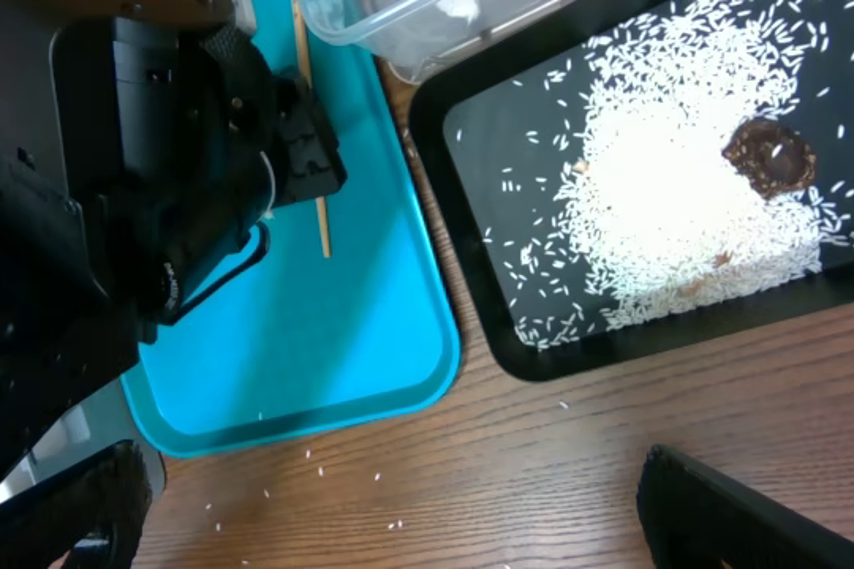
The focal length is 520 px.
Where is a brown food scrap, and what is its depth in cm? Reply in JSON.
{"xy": [769, 152], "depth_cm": 25.6}
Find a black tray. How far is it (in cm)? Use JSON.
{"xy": [470, 100], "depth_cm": 32.1}
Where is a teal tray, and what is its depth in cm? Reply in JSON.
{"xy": [317, 350], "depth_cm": 38.6}
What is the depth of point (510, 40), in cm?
29.2
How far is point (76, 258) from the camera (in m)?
0.166
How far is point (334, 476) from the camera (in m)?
0.398
